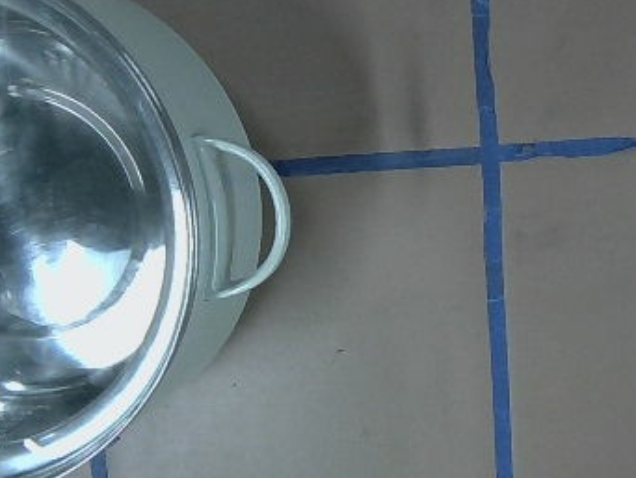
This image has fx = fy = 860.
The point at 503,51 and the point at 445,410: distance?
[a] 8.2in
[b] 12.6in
[a] 8.2in
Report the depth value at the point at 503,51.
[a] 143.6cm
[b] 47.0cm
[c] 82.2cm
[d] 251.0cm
[b] 47.0cm
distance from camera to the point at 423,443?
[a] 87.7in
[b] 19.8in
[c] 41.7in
[b] 19.8in
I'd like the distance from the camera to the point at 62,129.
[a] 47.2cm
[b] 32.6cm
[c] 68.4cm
[a] 47.2cm
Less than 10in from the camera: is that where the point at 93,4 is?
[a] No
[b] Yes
[a] No
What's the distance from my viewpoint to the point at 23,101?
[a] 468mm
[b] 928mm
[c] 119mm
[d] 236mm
[a] 468mm
